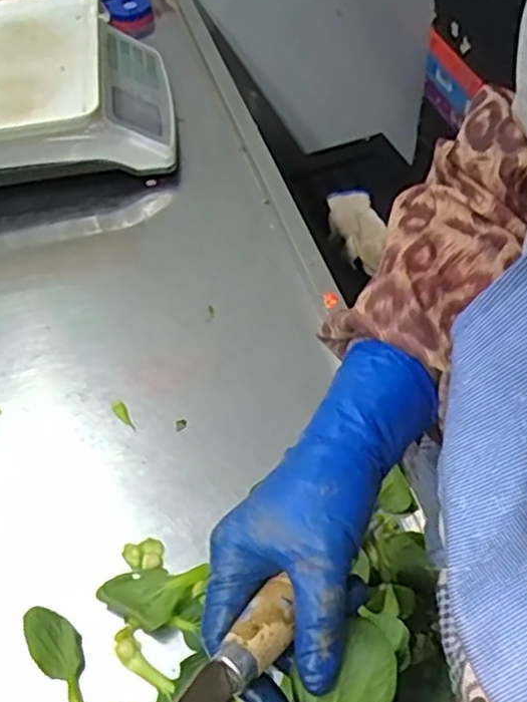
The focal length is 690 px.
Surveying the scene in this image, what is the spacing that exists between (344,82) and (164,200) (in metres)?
0.593

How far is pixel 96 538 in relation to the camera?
1.530 feet

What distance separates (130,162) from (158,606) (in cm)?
46.2

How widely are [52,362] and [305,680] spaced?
1.274 ft

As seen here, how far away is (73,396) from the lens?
1.825 ft

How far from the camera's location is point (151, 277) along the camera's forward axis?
658 mm

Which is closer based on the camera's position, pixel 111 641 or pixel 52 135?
pixel 111 641

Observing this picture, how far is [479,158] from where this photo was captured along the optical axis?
36.6 cm

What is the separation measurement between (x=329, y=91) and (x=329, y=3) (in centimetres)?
13.3

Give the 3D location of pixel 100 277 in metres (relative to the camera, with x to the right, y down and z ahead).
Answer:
(-0.158, -0.070, 0.677)

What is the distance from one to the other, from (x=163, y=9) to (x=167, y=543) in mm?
828

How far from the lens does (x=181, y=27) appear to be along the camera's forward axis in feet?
3.445

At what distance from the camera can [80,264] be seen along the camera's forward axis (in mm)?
722

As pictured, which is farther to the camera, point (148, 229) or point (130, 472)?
point (148, 229)

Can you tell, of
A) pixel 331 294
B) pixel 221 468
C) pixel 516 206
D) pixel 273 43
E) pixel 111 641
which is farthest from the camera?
pixel 273 43

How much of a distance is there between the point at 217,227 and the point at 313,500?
0.454m

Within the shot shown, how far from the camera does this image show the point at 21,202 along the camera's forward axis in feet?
2.409

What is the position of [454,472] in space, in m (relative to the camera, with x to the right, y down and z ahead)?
(0.074, 0.048, 0.265)

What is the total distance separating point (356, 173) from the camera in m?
1.146

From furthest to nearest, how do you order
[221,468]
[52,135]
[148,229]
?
[148,229], [52,135], [221,468]

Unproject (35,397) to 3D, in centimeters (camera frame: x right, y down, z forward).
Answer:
(-18.4, 3.9, 55.4)

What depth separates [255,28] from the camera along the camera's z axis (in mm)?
1114

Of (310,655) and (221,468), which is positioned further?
(221,468)
